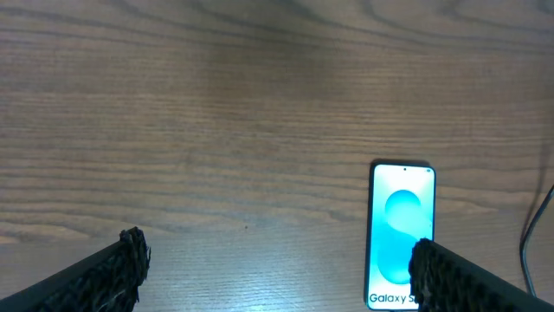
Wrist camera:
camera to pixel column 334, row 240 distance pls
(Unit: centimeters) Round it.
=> Depth: 30 centimeters.
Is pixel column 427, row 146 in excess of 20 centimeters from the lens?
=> Yes
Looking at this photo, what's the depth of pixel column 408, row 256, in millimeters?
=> Approximately 305 millimeters.
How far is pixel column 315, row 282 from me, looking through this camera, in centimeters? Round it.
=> Pixel column 315, row 282 sits about 30 centimeters away.
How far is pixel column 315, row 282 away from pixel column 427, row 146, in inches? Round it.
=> ~8 inches
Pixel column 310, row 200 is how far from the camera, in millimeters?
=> Close to 302 millimeters.
